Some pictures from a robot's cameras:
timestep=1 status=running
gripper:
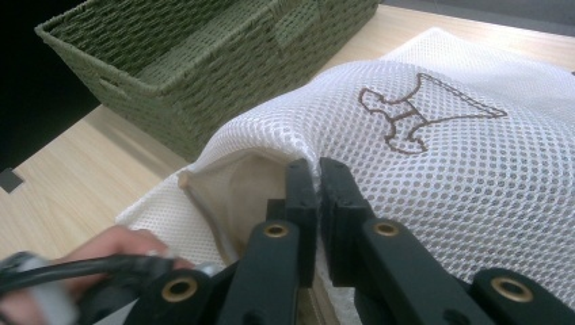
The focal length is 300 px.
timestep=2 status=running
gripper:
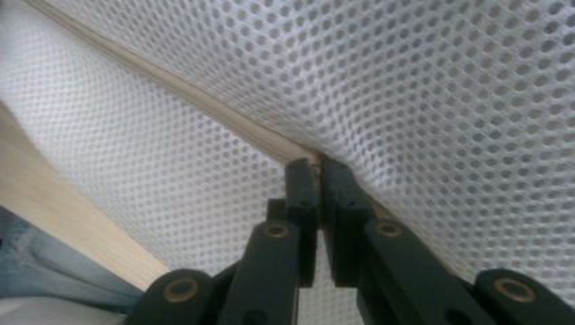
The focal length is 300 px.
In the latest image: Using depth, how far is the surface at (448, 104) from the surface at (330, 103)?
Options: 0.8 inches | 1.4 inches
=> 1.4 inches
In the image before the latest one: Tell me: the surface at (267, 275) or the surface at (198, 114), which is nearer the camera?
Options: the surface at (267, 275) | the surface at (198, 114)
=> the surface at (267, 275)
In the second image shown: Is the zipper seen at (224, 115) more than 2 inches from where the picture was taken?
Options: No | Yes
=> Yes
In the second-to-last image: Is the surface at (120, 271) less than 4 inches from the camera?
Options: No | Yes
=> No
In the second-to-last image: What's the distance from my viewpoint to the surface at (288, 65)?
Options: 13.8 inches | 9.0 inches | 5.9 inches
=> 13.8 inches
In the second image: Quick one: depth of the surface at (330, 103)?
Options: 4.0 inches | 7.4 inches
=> 4.0 inches
